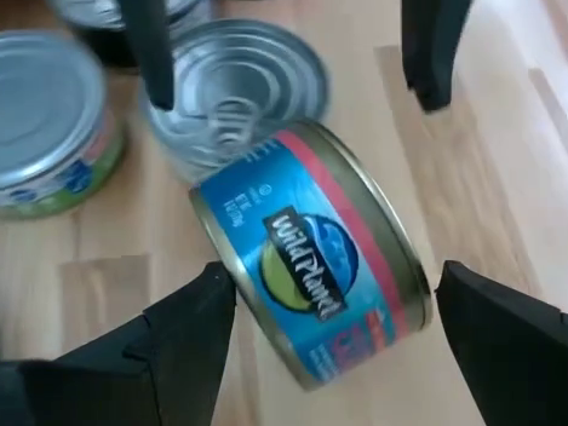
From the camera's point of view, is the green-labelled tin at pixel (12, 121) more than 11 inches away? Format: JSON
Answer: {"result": false}
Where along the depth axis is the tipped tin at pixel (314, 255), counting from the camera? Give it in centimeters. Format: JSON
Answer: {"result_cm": 10.0}
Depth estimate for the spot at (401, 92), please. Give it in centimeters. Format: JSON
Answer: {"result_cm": 22.2}
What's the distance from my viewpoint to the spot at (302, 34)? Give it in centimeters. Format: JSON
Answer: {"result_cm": 23.9}
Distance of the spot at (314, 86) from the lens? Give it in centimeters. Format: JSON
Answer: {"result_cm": 18.3}
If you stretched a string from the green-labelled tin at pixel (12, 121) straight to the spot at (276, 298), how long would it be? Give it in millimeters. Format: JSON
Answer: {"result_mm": 151}
